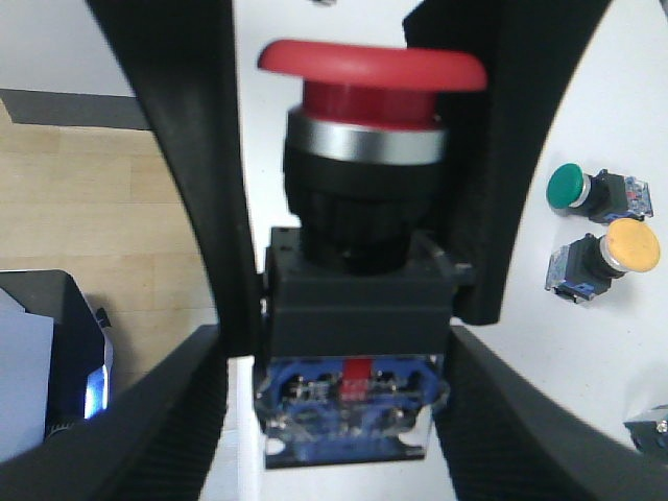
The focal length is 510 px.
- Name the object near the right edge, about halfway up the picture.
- A push button with an orange-yellow top
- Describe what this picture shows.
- A black gripper holds a red-topped push button above a white surface where other buttons lie, with a wooden floor at the left.
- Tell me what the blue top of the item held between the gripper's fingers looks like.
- Its top is red, not blue.
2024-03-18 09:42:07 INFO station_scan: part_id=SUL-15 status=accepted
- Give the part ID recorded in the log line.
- SUL-15
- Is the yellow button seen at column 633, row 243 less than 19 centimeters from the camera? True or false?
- false
